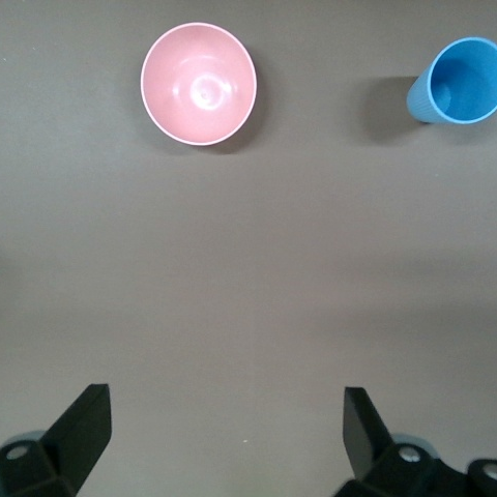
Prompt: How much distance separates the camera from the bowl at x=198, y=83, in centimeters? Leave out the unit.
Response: 50.3

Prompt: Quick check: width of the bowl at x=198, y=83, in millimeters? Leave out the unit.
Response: 135

